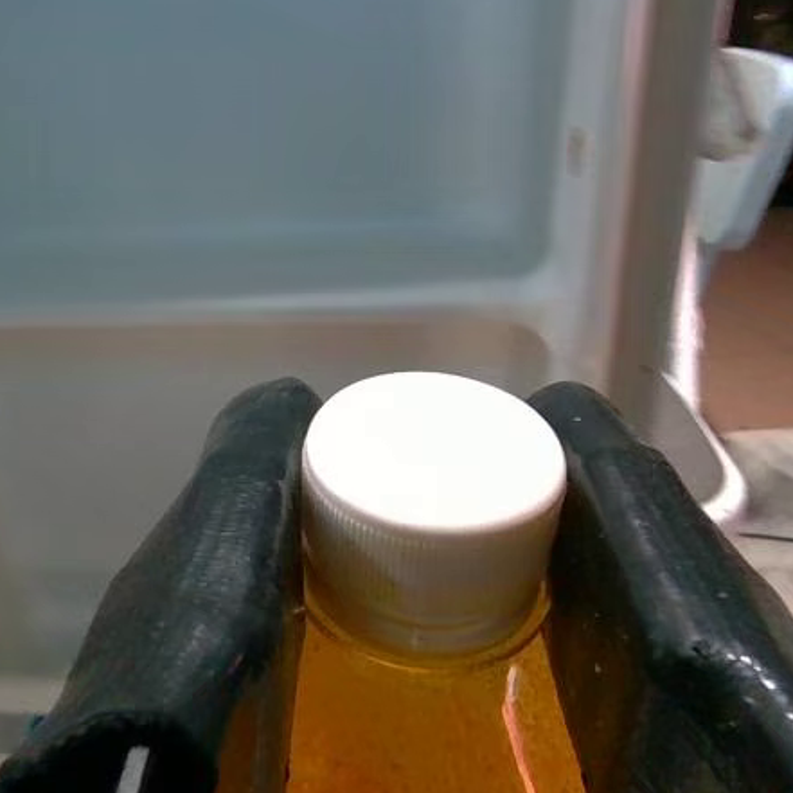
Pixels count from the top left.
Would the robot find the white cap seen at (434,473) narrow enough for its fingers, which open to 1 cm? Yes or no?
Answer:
No.
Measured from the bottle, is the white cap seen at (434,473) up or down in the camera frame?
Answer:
Up.
